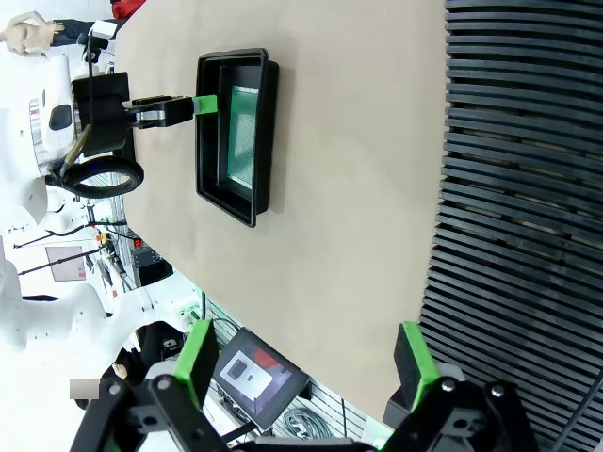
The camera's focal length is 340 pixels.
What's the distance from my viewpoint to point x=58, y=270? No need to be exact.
approximately 100 inches
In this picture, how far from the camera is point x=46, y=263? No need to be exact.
approximately 95 inches
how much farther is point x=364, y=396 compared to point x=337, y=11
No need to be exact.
approximately 4 inches
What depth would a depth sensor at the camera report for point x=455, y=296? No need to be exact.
approximately 9 inches
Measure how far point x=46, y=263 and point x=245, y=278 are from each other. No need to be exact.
approximately 117 inches
